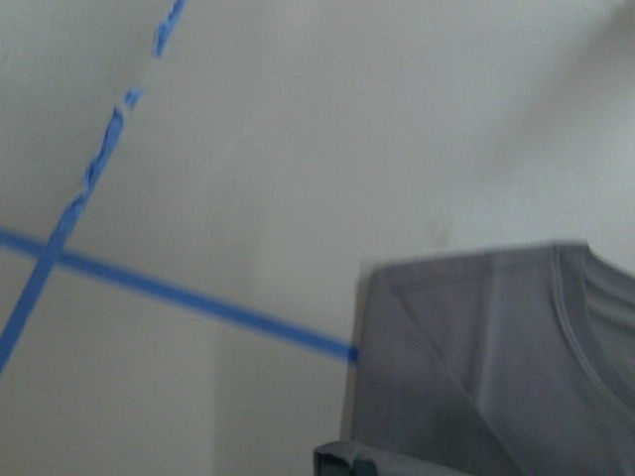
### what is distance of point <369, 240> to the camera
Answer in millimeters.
Around 302 millimeters.

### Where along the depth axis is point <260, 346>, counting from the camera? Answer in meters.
Around 0.270 meters.

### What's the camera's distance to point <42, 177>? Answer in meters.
Around 0.276 meters.

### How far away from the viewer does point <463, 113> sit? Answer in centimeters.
Around 34.5 centimeters.

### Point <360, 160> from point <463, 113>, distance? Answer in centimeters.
Around 9.3 centimeters.

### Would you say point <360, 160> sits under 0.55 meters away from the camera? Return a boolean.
True

